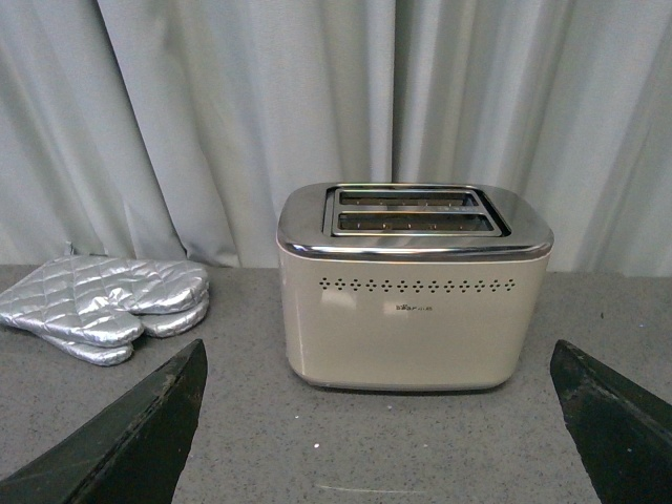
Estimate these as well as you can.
On which side, left or right, of the fingers is the toaster?
Right
how far is the toaster in front of gripper along the direction its pointing
Give it in cm.
22 cm
